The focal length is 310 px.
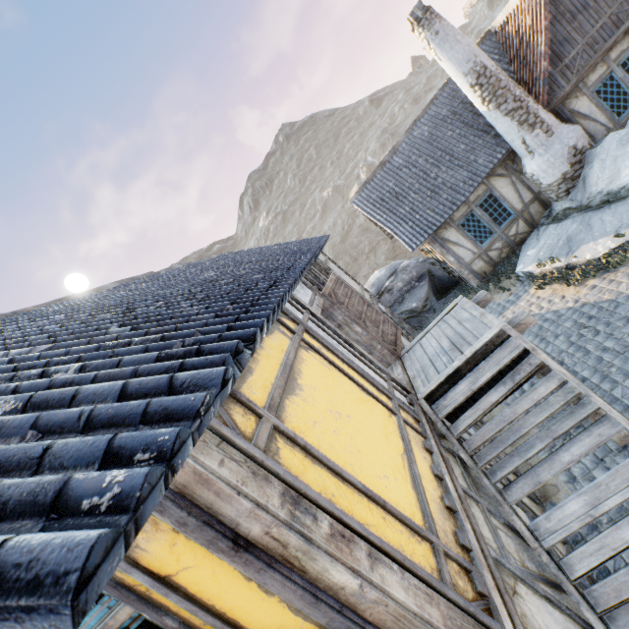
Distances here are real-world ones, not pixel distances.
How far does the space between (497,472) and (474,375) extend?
1305mm

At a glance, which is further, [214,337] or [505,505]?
[505,505]

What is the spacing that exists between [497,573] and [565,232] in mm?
10126

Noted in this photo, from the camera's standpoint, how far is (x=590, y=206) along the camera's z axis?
9367mm

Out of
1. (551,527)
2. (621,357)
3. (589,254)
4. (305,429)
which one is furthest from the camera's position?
(589,254)

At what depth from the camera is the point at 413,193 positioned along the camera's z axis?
39.7 ft

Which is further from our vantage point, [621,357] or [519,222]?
[519,222]

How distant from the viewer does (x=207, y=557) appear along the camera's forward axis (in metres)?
1.86

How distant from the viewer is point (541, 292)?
30.6 ft

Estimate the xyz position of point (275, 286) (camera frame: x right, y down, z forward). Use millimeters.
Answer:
(-410, -296, 3318)

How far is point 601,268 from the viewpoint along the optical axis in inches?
309

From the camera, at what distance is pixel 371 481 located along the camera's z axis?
2.71 m

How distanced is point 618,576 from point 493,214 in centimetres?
1095

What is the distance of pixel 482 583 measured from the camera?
2.58m

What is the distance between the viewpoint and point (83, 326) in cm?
302

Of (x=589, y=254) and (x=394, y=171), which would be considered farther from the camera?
(x=394, y=171)

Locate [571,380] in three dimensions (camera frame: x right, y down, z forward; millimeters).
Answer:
(3219, 831, 3939)

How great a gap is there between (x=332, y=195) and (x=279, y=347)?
229 ft

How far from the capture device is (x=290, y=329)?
159 inches

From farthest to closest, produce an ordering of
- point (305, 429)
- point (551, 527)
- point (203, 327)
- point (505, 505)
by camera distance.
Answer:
point (505, 505) > point (551, 527) > point (305, 429) > point (203, 327)

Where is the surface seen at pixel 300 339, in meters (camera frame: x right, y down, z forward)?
(-0.18, 0.32, 4.00)

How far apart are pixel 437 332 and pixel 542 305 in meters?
4.88

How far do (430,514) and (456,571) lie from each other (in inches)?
16.9
